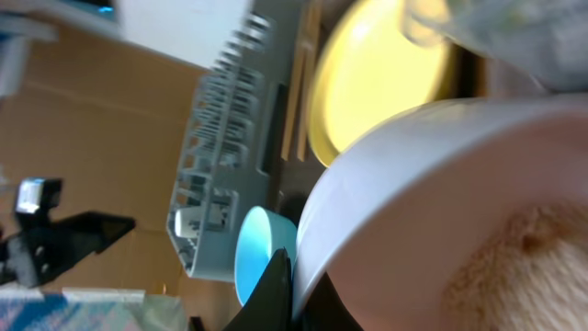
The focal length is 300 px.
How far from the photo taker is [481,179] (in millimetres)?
109

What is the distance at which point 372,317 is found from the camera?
128 mm

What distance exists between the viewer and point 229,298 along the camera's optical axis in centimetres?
54.7

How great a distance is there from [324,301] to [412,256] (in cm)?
7.7

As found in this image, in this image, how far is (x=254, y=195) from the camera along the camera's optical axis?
17.72 inches

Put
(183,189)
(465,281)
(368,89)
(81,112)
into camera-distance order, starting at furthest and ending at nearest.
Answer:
1. (81,112)
2. (183,189)
3. (368,89)
4. (465,281)

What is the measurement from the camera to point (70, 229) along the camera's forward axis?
0.394 m

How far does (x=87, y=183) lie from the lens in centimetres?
92.3

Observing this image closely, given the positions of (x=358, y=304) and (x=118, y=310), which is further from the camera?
(x=118, y=310)

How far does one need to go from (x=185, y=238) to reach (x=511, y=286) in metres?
0.629

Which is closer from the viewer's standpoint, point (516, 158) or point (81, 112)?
point (516, 158)

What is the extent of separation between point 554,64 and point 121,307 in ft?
3.866

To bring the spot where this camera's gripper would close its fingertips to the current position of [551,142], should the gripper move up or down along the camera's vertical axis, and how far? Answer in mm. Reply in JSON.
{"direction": "up", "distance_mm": 42}

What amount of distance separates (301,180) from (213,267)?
0.180 m

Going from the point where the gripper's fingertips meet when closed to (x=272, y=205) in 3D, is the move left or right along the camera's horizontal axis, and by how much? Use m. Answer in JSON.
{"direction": "left", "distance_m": 0.028}

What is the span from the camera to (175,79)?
1.047 meters

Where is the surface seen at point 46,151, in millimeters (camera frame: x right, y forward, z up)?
(-728, 878, 38)

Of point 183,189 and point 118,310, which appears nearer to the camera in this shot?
point 183,189

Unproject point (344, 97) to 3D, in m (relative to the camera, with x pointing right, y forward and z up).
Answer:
(0.060, 0.332, 0.075)

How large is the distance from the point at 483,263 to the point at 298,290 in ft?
0.310

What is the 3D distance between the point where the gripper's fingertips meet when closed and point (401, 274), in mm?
60

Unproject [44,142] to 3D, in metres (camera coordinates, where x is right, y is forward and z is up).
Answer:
(-0.732, 0.875, 0.066)

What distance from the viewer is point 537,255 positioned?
0.380ft

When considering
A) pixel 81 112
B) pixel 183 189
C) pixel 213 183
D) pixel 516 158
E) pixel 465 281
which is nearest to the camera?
pixel 516 158

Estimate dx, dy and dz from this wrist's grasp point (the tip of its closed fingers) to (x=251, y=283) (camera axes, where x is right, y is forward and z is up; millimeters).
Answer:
(-53, 298, -123)

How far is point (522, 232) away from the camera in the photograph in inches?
4.56

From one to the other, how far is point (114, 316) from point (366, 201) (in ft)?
3.813
